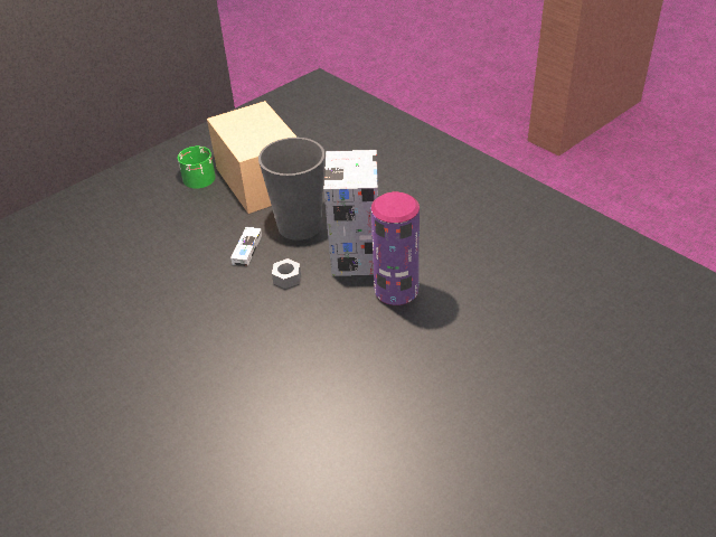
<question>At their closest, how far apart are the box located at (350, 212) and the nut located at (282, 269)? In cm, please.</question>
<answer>3.9 cm.</answer>
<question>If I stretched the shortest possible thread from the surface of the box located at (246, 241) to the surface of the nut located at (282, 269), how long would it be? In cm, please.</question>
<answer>3.9 cm.</answer>
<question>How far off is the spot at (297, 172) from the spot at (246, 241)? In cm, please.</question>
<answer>11.2 cm.</answer>
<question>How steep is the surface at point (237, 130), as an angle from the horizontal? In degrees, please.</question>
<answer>0 degrees.</answer>
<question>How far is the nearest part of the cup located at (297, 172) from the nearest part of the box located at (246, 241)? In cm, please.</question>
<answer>2.2 cm.</answer>
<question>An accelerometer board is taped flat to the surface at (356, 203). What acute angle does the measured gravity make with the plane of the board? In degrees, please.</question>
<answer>0 degrees.</answer>
